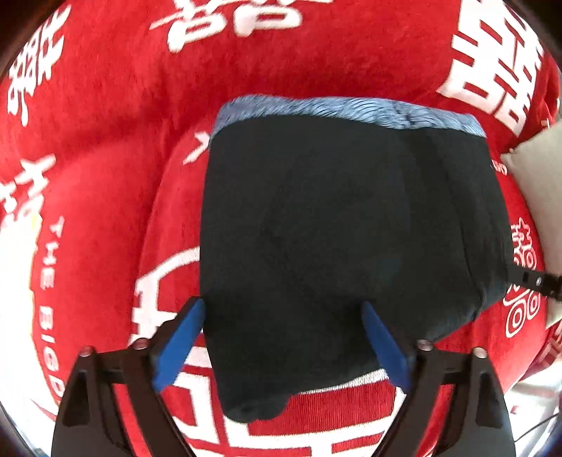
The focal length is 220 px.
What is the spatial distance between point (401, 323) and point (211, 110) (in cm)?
29.6

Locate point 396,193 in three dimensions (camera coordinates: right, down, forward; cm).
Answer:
(7.2, -3.0, 12.3)

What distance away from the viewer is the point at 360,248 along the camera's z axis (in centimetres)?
11.4

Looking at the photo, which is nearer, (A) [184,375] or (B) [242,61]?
(A) [184,375]

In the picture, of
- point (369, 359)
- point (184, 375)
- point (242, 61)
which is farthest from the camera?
point (242, 61)

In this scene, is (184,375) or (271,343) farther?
(184,375)

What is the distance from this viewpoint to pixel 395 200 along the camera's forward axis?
122 millimetres

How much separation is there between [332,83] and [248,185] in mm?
197

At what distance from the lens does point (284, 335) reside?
0.336ft

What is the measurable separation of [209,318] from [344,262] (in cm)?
8.0

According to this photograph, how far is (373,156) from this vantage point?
0.13 m

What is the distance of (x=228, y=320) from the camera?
10.7 centimetres

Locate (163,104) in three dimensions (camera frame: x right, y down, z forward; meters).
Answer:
(-0.150, -0.169, 0.201)

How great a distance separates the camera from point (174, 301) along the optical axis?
0.572ft

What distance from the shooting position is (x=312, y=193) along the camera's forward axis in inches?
4.76

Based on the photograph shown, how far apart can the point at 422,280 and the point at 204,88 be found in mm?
281

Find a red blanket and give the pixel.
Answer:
[105,148]

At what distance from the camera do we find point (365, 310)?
0.10 meters
